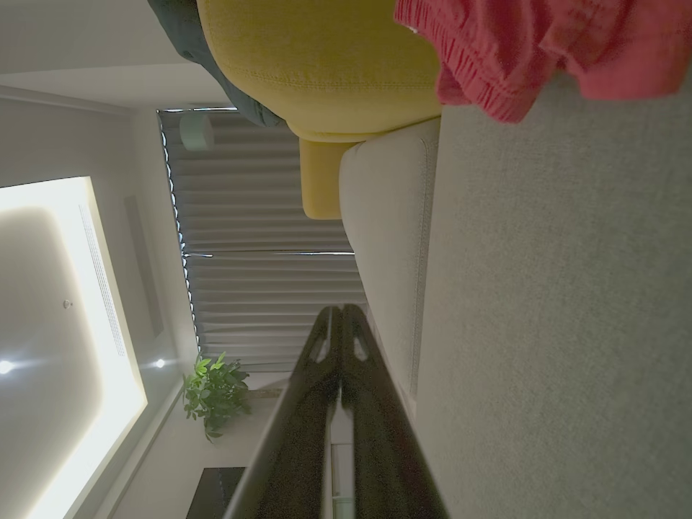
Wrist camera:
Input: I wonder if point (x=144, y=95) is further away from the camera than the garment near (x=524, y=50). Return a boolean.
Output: true
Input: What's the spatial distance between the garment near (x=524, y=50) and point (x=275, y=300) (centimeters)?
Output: The distance separating the garment near (x=524, y=50) and point (x=275, y=300) is roughly 405.1 cm.
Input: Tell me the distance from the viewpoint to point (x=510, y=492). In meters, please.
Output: The range from the camera to point (x=510, y=492) is 0.216 m.
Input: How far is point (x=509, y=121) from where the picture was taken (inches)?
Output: The camera is separated from point (x=509, y=121) by 6.7 in.
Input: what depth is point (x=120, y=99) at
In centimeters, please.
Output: Point (x=120, y=99) has a depth from the camera of 275.6 cm.
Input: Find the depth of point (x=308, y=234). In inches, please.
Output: The estimated depth of point (x=308, y=234) from the camera is 152.2 in.
